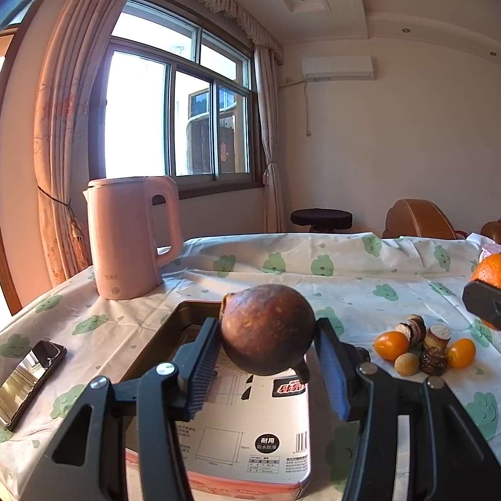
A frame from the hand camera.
Input: Is the round dark brown fruit @ column 268, row 335 more than 2.1cm wide? True or false?
Output: true
Input: Up or down: where is the round dark brown fruit @ column 268, row 335 in the image relative to the pink kettle?
Output: down
Input: Seen from the camera, does the round dark brown fruit @ column 268, row 335 have to move closer or farther to get over to the open metal tin @ column 182, row 320?
Output: farther
Input: compared to the pink kettle, is the round dark brown fruit @ column 268, row 335 farther from or closer to the camera?
Output: closer
Input: Answer down or up: on screen, which way is the open metal tin @ column 182, row 320 from the pink kettle?
Output: down
Input: Would a person carrying the pink kettle over to the round dark brown fruit @ column 268, row 335 have to move it toward the right or the left side of the photo?
Output: right
Input: For a robot that picked up the round dark brown fruit @ column 268, row 335, which way would it carry it to reach the open metal tin @ column 182, row 320, left or right in the frame?
Output: left
